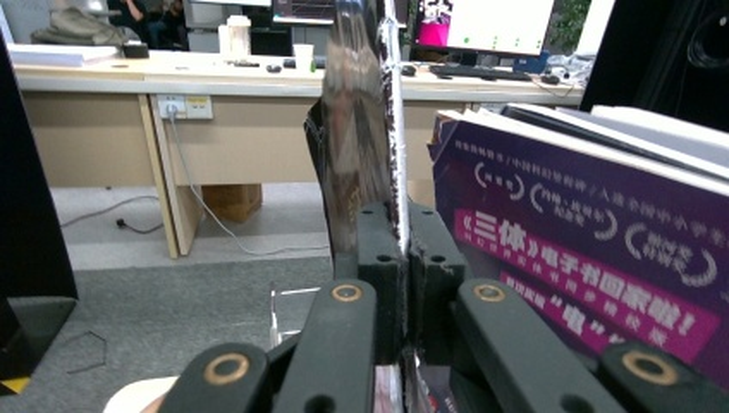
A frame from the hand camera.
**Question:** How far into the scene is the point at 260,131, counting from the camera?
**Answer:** About 137 cm.

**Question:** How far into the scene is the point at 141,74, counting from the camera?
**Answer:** About 122 cm.

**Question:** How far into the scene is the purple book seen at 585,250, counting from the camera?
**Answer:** About 17 cm.

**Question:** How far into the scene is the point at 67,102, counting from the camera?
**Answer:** About 119 cm.

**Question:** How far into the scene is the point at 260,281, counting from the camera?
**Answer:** About 147 cm.

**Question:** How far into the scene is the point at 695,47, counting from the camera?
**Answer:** About 104 cm.

